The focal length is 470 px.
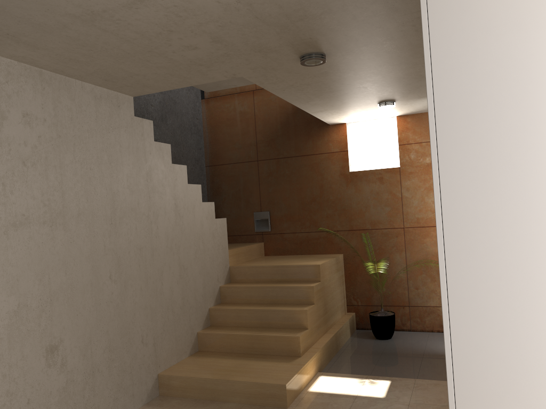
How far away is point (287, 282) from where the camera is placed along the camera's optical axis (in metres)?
4.99

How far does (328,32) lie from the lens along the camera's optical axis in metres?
2.75

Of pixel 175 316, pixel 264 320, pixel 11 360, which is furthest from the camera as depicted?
pixel 264 320

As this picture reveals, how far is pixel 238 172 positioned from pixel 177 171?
1943 millimetres

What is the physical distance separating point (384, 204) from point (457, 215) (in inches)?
161

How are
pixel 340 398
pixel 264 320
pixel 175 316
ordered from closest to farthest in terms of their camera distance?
pixel 340 398, pixel 175 316, pixel 264 320

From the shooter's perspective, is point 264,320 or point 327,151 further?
point 327,151

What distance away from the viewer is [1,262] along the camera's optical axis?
8.90 feet

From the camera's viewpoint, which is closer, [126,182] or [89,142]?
[89,142]

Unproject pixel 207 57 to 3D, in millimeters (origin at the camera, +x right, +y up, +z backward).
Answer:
(-422, 950, -3057)

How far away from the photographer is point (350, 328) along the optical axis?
215 inches

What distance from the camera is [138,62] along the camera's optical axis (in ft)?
10.0

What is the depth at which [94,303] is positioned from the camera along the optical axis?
336cm

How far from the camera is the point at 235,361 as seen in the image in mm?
4158

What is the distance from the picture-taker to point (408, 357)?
4599 millimetres

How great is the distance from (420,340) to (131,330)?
311 cm

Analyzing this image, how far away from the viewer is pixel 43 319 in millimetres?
2947

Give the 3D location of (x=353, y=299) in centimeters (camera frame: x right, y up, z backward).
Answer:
(98, -116, -576)

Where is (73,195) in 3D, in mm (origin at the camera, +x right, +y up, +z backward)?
(-1366, 64, -3243)

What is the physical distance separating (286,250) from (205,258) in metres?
1.55

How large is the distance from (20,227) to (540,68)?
9.11ft

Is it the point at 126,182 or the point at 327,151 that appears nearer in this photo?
the point at 126,182

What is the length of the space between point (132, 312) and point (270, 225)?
273 cm
